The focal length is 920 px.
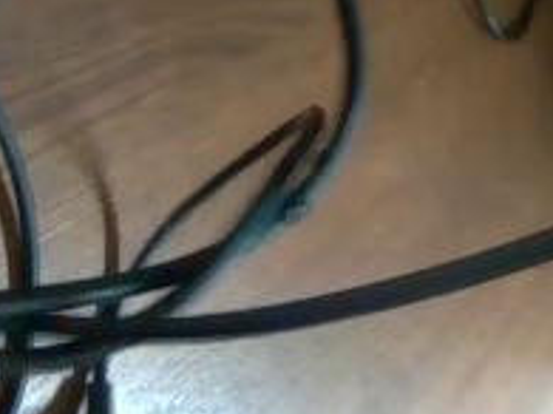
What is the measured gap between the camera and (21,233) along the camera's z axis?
1.059ft

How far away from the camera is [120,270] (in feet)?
1.167

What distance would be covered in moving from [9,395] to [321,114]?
0.721 feet

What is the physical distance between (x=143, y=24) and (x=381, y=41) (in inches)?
7.06

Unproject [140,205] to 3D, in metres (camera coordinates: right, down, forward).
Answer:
(-0.052, 0.000, 0.367)

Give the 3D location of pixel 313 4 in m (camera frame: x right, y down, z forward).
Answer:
(0.020, -0.100, 0.469)

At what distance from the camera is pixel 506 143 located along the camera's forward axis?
0.633m

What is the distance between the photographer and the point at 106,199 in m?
0.354

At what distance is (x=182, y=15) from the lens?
15.64 inches

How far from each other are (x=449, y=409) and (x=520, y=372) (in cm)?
10.2

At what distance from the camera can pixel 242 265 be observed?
1.345ft

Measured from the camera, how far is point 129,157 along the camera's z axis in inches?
14.36

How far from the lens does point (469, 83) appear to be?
1.960 ft

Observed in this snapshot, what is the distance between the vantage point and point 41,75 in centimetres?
33.7

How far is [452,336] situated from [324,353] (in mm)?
129

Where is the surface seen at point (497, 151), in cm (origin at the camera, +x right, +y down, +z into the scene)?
(15.1, -3.7, 62.0)

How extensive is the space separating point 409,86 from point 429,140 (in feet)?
0.116
